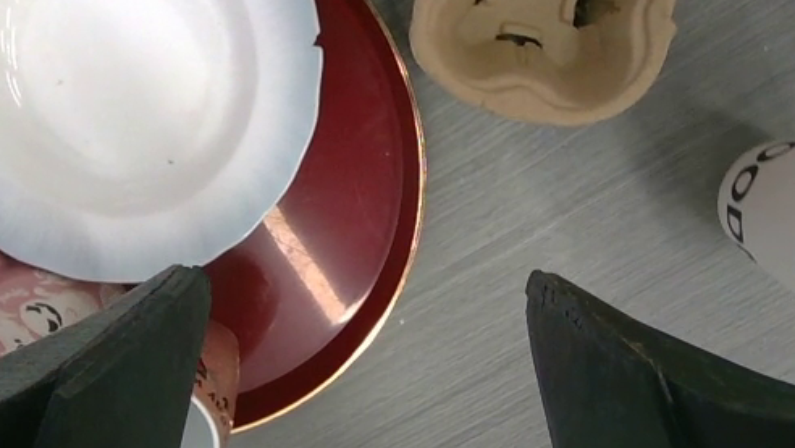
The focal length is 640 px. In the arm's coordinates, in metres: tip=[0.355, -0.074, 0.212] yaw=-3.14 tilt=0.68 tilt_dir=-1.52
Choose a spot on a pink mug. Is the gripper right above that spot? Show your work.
Pink mug: at (16, 303)
Spot straight below the gripper: (381, 164)
Error right in the picture ≈ -0.160 m
Error up in the picture ≈ -0.053 m
Picture right, in the arm's axes = (cos(yaw), sin(yaw)) = (cos(-3.14), sin(-3.14)) = (-1.000, -0.002)
Picture up, in the arm's axes = (-sin(yaw), cos(yaw)) = (0.002, -1.000)
Move = error right × picture right + error up × picture up = -0.160 × (-1.000, -0.002) + (-0.053) × (0.002, -1.000) = (0.160, 0.053) m
New position = tip + move = (0.355, -0.074) + (0.160, 0.053) = (0.515, -0.021) m
Length of the move = √(0.160² + 0.053²) = 0.169 m
Lined up (within 0.02 m)? 0.169 ≥ 0.02, so no
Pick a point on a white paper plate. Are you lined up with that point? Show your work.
White paper plate: at (96, 28)
Spot straight below the gripper: (381, 164)
Error right in the picture ≈ -0.142 m
Error up in the picture ≈ 0.068 m
Picture right, in the arm's axes = (cos(yaw), sin(yaw)) = (cos(-3.14), sin(-3.14)) = (-1.000, -0.002)
Picture up, in the arm's axes = (-sin(yaw), cos(yaw)) = (0.002, -1.000)
Move = error right × picture right + error up × picture up = -0.142 × (-1.000, -0.002) + 0.068 × (0.002, -1.000) = (0.142, -0.068) m
New position = tip + move = (0.355, -0.074) + (0.142, -0.068) = (0.497, -0.142) m
Length of the move = √(0.142² + (-0.068)²) = 0.157 m
Lined up (within 0.02 m)? 0.157 ≥ 0.02, so no
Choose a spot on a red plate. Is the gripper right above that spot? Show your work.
Red plate: at (311, 285)
Spot straight below the gripper: (381, 164)
Error right in the picture ≈ -0.039 m
Error up in the picture ≈ -0.069 m
Picture right, in the arm's axes = (cos(yaw), sin(yaw)) = (cos(-3.14), sin(-3.14)) = (-1.000, -0.002)
Picture up, in the arm's axes = (-sin(yaw), cos(yaw)) = (0.002, -1.000)
Move = error right × picture right + error up × picture up = -0.039 × (-1.000, -0.002) + (-0.069) × (0.002, -1.000) = (0.039, 0.069) m
New position = tip + move = (0.355, -0.074) + (0.039, 0.069) = (0.394, -0.005) m
Length of the move = √(0.039² + 0.069²) = 0.079 m
Lined up (within 0.02 m)? 0.079 ≥ 0.02, so no
